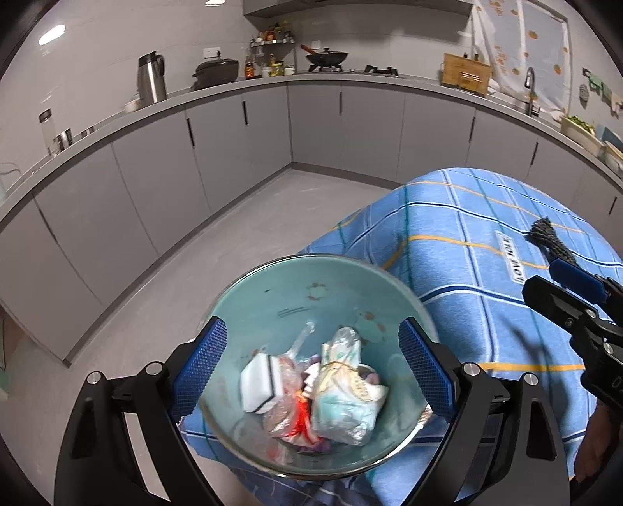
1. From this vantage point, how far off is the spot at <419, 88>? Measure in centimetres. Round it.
about 102 centimetres
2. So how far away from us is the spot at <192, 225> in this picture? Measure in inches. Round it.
about 47 inches
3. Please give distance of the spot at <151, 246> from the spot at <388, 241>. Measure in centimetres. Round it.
about 111 centimetres
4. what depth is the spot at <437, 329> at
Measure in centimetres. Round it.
about 19 centimetres
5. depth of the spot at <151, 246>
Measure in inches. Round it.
about 39 inches
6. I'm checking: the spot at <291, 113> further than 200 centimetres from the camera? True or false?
false
